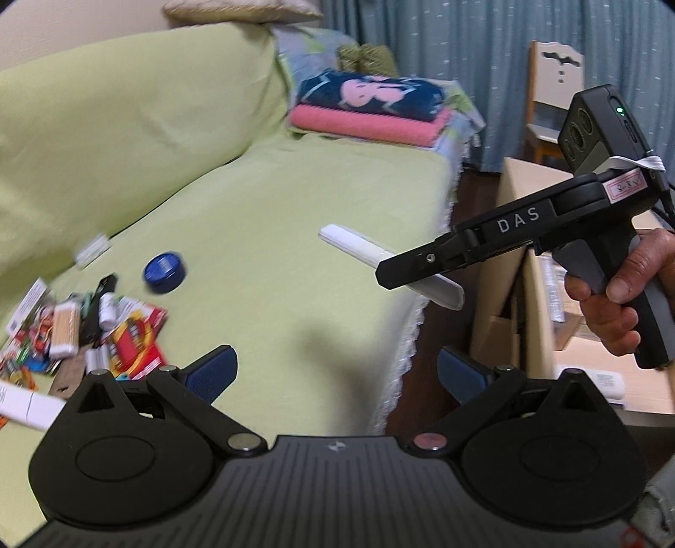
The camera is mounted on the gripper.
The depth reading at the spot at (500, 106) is 57.4 inches.
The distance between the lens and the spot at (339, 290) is 16.5 inches.
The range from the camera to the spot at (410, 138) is 35.0 inches.
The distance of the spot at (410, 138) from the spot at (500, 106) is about 41.5 inches.
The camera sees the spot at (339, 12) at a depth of 55.9 inches.
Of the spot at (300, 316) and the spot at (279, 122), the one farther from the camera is the spot at (279, 122).
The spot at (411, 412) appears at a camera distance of 27.2 inches.
